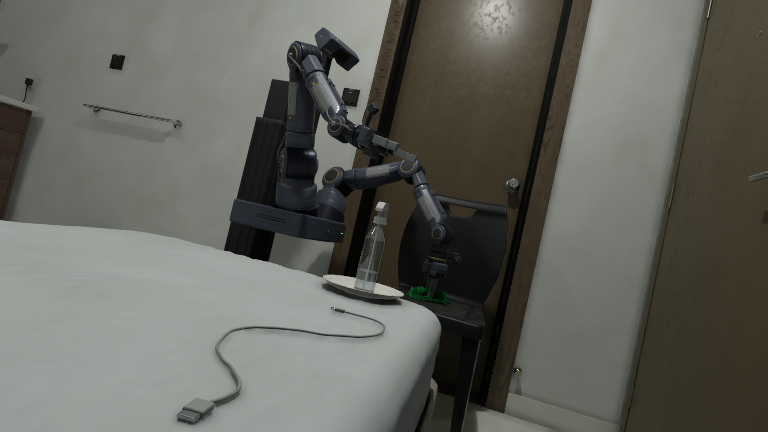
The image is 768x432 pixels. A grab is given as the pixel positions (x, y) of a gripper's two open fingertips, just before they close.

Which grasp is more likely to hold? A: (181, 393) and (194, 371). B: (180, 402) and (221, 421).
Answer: B

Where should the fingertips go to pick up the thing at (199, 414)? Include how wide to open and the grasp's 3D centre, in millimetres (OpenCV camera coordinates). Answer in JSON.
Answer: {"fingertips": [[171, 407], [218, 423]], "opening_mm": 38, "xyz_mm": [-133, 139, 290]}

